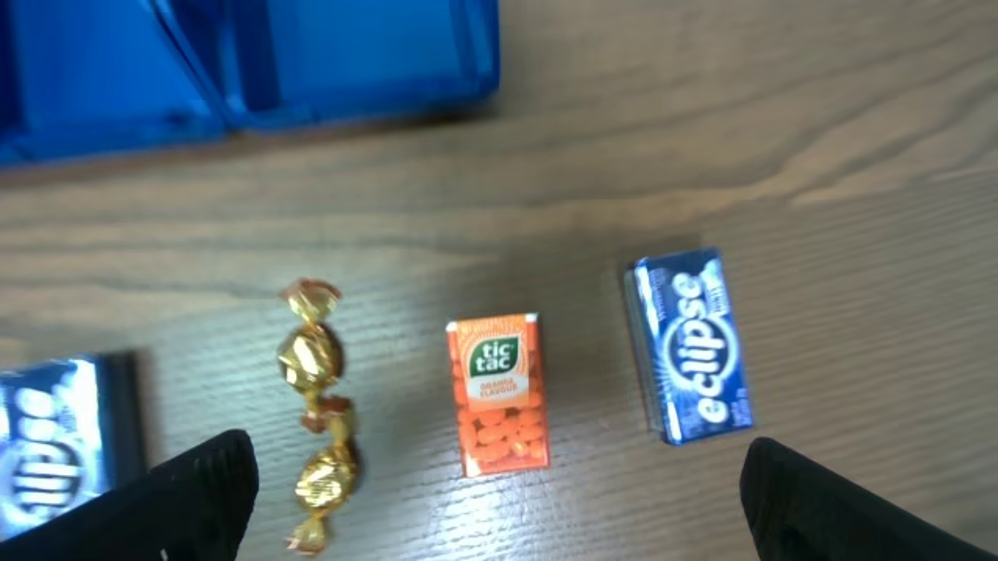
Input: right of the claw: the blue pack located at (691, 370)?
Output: yep
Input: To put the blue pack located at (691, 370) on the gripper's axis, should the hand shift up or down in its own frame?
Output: down
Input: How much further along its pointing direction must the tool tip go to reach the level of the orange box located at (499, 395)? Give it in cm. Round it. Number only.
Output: 10
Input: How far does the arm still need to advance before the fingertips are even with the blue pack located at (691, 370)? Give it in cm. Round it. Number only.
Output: 11
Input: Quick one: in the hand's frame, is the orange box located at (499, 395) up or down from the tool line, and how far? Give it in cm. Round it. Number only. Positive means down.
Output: 6
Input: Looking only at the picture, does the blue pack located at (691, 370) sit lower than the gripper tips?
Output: nope
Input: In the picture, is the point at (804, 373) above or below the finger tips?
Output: above
